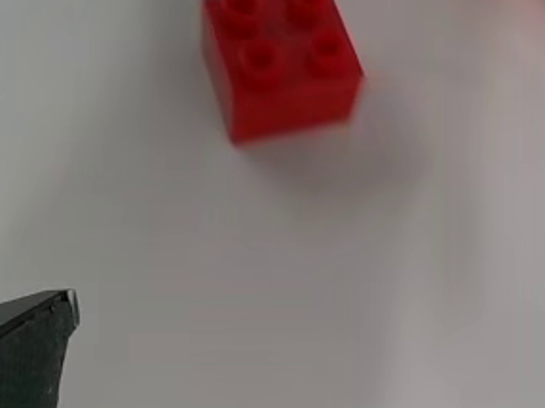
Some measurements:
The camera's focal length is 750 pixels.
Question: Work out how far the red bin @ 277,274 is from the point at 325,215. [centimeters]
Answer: Not in frame

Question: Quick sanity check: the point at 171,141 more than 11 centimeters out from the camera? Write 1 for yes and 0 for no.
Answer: 1

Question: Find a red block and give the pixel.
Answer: 280,55

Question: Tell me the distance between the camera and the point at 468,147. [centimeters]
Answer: 19.0 centimeters

